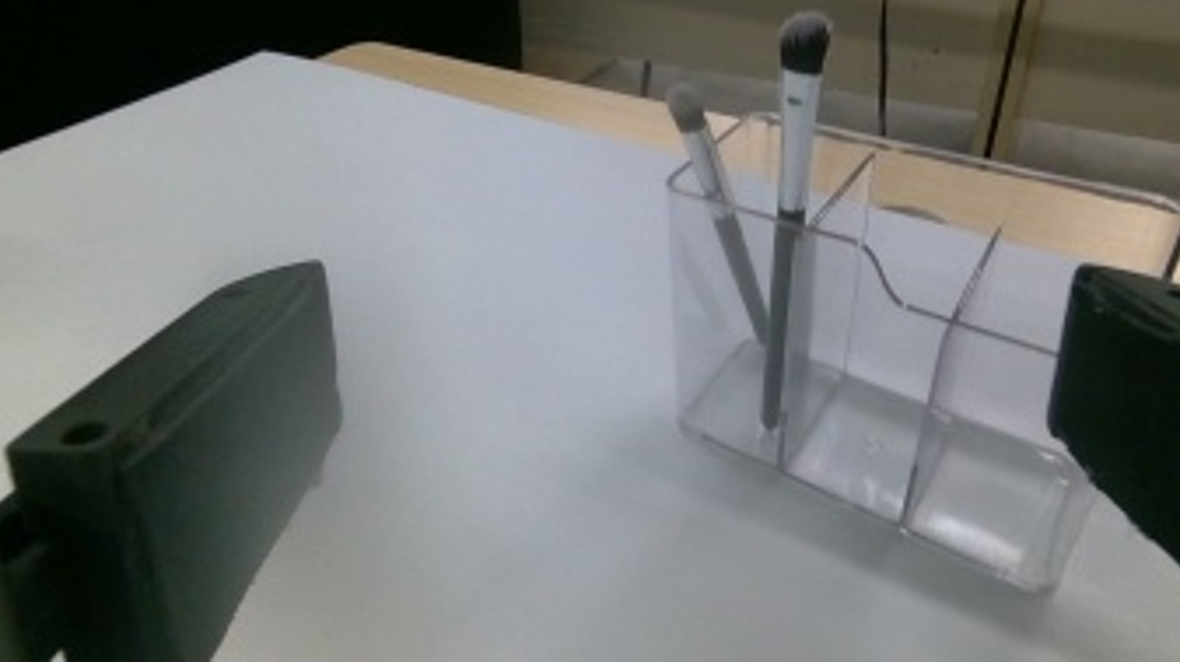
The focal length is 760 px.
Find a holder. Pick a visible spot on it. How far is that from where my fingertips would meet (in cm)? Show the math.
Where the fingertips would meet: at (685, 284), depth ≈ 11.2 cm
Holder: at (950, 239), depth ≈ 23.6 cm
Ahead = object depth − fingertip depth = 23.6 − 11.2 = 12.4 cm
Right of the fingertips ≈ 9.2 cm
Down from the fingertips ≈ -0.6 cm
Straight-line distance = √(ahead² + right² + down²) = √(12.4² + 9.2² + (-0.6)²) = 15.5 cm
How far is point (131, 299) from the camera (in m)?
0.363
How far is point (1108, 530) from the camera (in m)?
0.232
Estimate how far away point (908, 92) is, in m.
1.496
